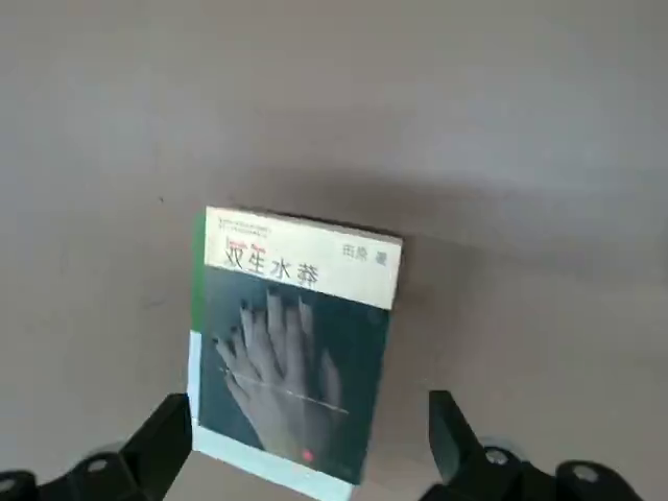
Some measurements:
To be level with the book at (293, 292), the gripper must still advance 16.9 cm.
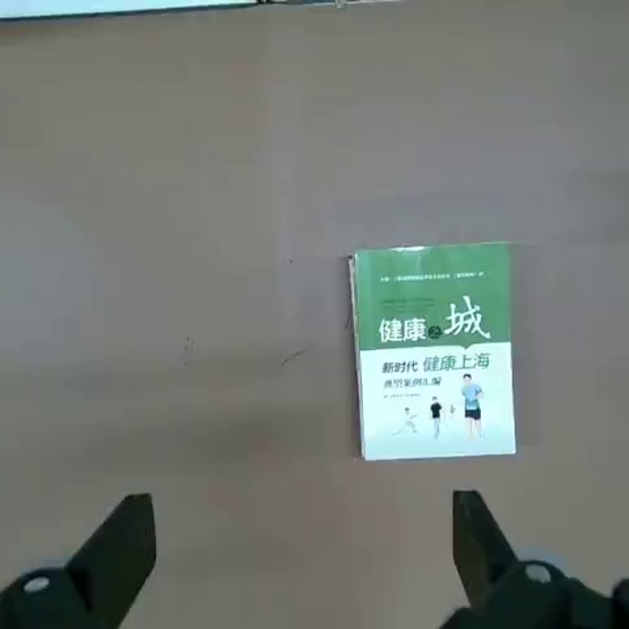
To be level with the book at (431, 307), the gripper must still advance 41.7 cm.
